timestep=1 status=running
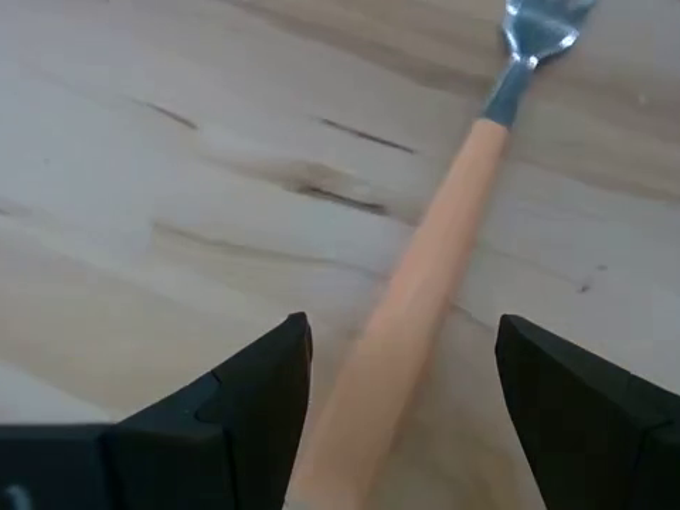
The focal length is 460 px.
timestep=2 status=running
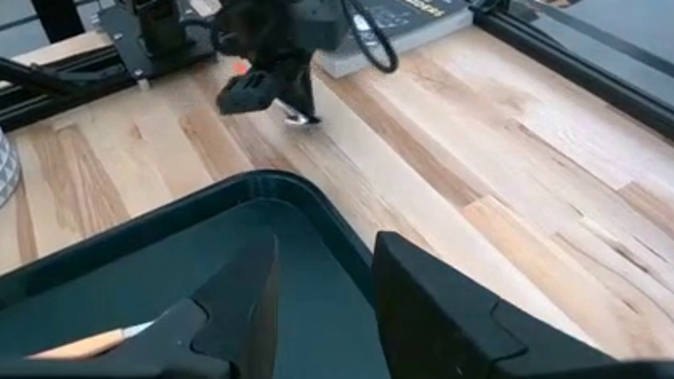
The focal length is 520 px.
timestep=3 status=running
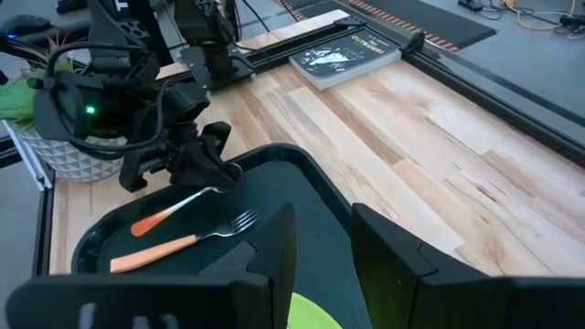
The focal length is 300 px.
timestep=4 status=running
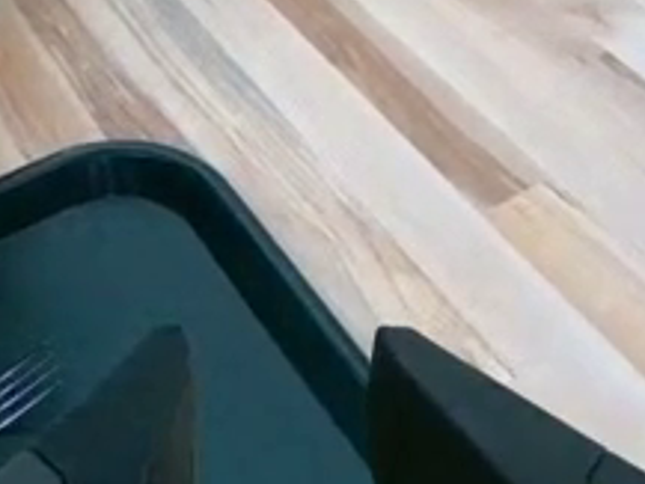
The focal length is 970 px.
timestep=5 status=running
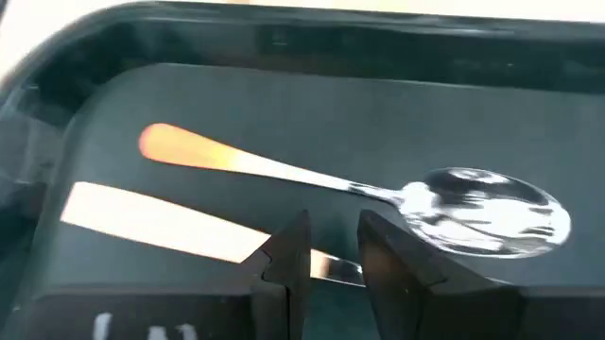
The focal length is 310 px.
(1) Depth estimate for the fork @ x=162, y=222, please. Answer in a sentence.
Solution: I'd estimate 0.136 metres.
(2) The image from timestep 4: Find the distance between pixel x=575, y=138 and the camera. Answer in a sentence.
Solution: I'd estimate 0.513 metres.
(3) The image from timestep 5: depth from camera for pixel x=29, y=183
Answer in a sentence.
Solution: It's 0.146 metres away.
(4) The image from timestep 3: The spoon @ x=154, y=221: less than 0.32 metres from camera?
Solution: No
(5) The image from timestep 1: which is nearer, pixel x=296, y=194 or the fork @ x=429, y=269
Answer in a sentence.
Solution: That's the fork @ x=429, y=269.
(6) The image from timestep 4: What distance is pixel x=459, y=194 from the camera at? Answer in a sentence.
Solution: The depth is 0.489 metres.
